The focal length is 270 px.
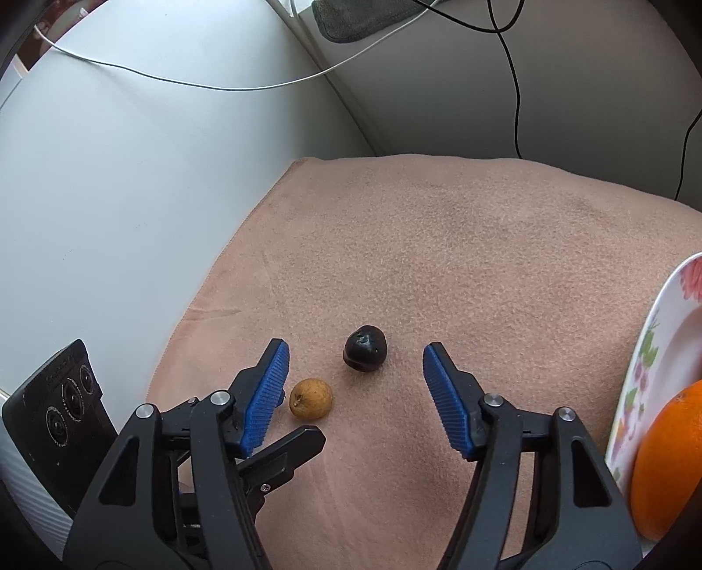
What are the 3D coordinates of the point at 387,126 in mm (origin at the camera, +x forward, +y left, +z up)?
(379, -55, 239)

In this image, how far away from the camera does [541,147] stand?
248mm

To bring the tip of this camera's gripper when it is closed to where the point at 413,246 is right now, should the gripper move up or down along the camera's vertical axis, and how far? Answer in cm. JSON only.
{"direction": "up", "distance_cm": 5.8}

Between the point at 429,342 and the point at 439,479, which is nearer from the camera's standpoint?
the point at 439,479

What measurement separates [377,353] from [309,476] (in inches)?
3.57

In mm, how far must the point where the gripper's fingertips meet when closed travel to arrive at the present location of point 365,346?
12

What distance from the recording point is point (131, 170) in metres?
0.192

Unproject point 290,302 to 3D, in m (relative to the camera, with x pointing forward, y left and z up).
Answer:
(0.214, 0.050, -0.021)

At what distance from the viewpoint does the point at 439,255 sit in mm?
168

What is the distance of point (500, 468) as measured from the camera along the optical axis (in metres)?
0.044

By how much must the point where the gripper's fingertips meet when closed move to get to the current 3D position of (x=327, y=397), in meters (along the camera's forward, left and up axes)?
(0.017, 0.016, -0.034)

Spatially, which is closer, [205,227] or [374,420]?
[374,420]

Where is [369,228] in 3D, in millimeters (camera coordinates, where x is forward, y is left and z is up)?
(212, -13, 38)

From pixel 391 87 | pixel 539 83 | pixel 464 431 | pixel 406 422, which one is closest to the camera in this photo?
pixel 464 431

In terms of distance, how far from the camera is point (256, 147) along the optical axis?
0.301 m

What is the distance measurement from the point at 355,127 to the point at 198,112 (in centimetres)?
26.7

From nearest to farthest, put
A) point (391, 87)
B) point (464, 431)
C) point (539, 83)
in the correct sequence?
point (464, 431) < point (539, 83) < point (391, 87)

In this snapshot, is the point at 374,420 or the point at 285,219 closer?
the point at 374,420

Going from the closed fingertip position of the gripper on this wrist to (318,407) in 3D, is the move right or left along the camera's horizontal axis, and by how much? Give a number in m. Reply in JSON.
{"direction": "left", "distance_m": 0.021}

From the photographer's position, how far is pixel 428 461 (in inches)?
4.33

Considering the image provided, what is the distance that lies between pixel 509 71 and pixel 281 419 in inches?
15.29

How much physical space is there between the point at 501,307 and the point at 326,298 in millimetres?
120

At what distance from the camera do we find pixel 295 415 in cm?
16.0

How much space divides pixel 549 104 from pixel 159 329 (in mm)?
518

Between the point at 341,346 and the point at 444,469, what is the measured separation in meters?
0.100

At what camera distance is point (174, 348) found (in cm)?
26.3

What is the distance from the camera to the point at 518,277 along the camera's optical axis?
0.437 feet
